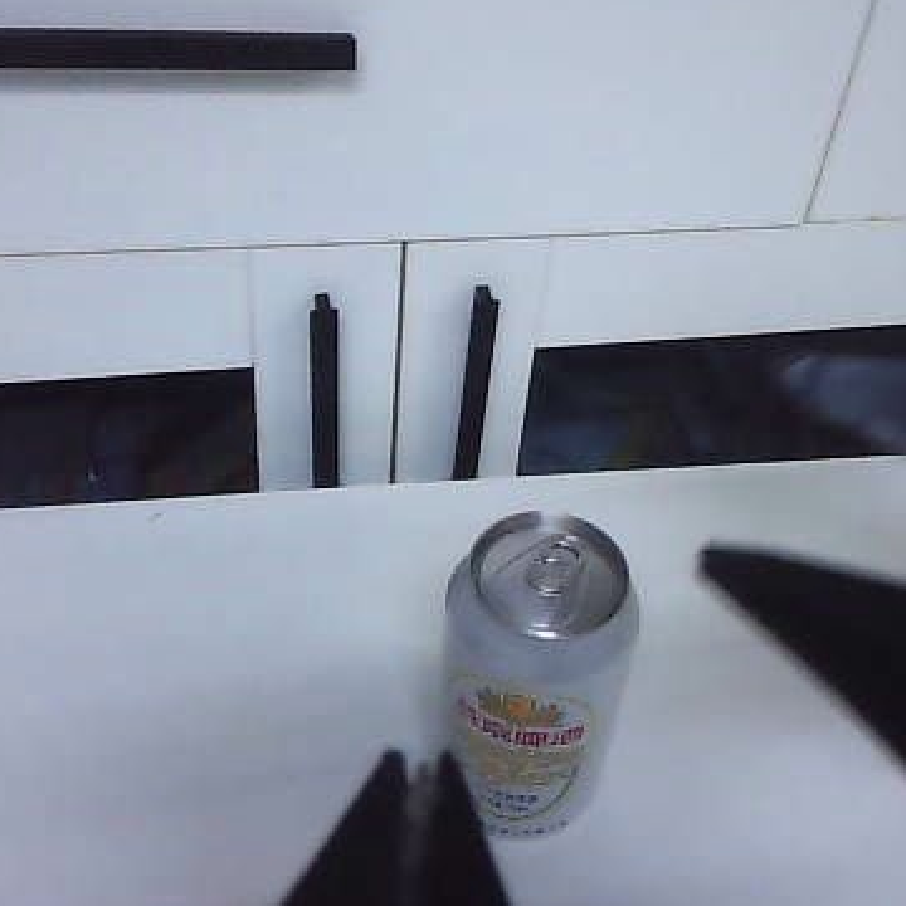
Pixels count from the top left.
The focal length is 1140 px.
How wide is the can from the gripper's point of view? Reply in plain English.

About 0.061 meters, judging by the image.

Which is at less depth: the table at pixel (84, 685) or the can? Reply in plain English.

The can is in front.

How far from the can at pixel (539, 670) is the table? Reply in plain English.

My estimate is 0.207 meters.

